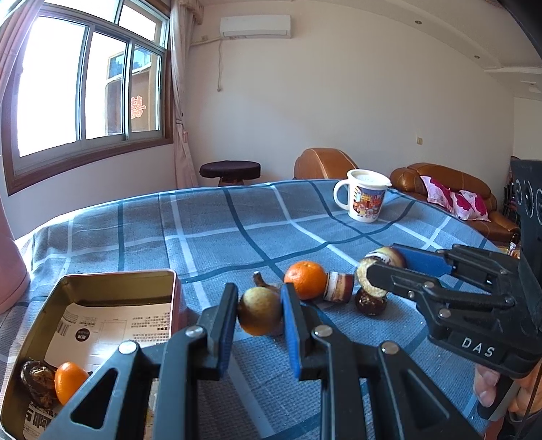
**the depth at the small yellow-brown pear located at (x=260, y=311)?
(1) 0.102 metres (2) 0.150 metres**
(1) 0.102 metres

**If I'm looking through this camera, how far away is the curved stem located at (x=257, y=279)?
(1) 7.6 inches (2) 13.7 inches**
(1) 7.6 inches

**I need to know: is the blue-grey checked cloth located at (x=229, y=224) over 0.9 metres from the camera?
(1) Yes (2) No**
(2) No

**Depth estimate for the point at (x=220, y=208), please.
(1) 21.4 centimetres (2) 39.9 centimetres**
(2) 39.9 centimetres

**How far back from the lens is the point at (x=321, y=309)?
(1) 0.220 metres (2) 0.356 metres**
(1) 0.220 metres

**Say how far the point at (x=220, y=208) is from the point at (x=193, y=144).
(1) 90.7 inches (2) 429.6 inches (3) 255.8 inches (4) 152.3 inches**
(1) 90.7 inches

